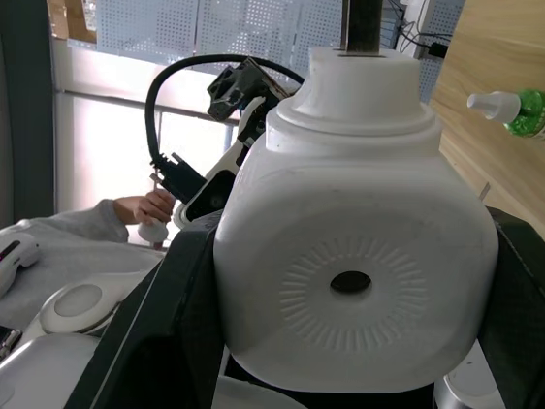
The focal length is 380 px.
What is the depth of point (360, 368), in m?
0.083
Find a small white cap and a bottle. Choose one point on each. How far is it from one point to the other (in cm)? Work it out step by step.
Small white cap: pixel (498, 106), depth ~ 36.2 cm
Bottle: pixel (530, 112), depth ~ 36.1 cm
Gap in the image plane ~ 3.2 cm
Depth gap = 36.2 - 36.1 = 0.1 cm
Distance = sqrt(gap in the image plane**2 + depth gap**2) = sqrt(3.2**2 + 0.1**2) = 3.2 cm
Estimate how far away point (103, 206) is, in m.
0.891
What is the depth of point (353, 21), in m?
0.075
